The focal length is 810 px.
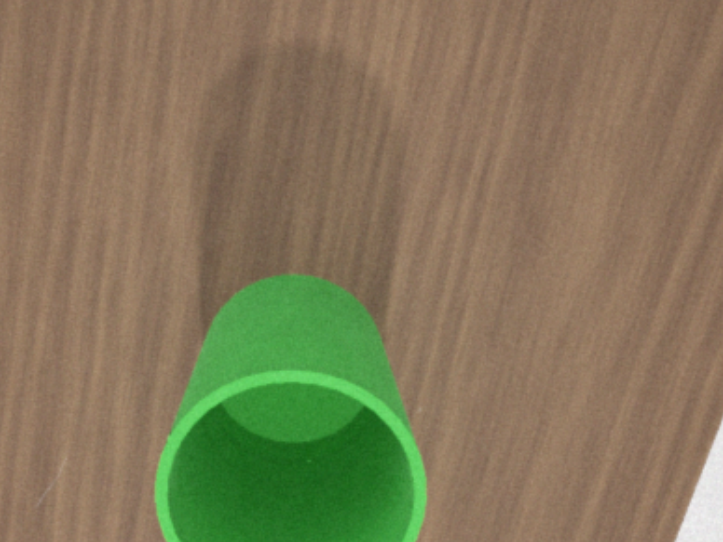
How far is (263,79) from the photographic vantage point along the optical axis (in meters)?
0.29

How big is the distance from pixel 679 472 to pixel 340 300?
162 millimetres

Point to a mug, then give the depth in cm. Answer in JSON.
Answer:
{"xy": [291, 457], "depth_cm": 30.0}

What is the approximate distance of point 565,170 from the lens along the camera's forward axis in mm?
303

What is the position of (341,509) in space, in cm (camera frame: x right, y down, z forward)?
(-0.6, 7.6, 25.4)

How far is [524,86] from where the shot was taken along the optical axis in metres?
0.30

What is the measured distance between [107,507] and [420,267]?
0.16m

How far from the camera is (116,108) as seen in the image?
0.29 m

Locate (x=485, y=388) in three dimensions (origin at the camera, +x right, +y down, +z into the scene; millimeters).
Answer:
(48, 46, 319)

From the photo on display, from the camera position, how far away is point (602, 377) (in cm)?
32.1

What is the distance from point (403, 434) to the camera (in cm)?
20.2

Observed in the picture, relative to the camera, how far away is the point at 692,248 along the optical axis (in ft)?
1.03

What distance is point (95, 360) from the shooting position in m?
0.30
